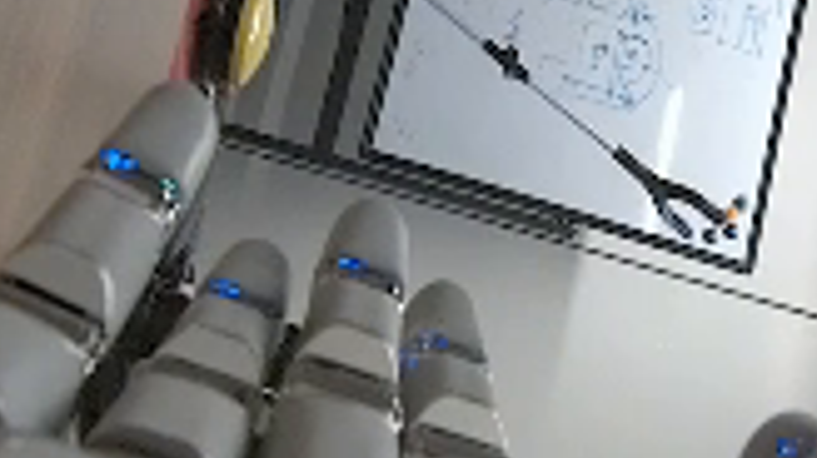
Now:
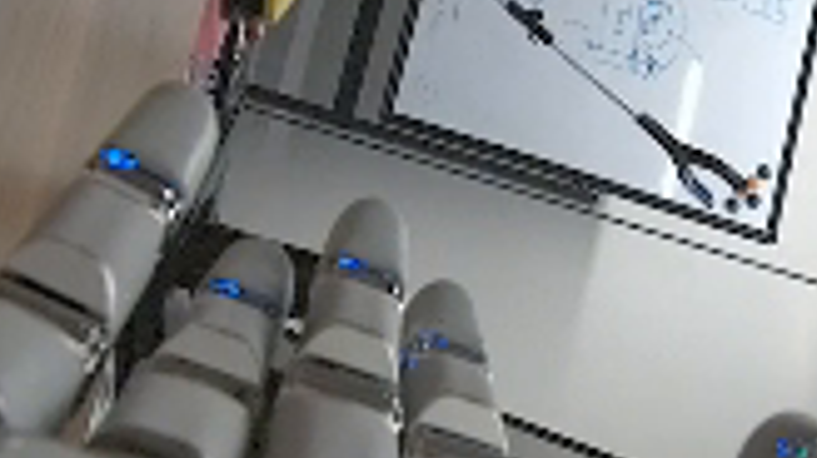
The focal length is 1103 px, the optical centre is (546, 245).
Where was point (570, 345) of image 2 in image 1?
[553, 377]
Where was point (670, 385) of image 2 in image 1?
[652, 417]
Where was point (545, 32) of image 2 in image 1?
[521, 69]
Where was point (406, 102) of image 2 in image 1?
[384, 138]
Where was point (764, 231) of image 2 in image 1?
[742, 261]
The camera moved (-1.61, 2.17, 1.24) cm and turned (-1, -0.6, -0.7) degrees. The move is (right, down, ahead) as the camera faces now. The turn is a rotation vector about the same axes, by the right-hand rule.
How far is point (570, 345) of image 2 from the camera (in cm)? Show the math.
Same point in image 1: (553, 377)
Lens distortion: small, but non-square pixels can throw off triangulation
Estimated depth ≈ 234.0 cm
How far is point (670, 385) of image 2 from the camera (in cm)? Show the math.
Same point in image 1: (652, 417)
Lens distortion: small, but non-square pixels can throw off triangulation
Estimated depth ≈ 237.7 cm
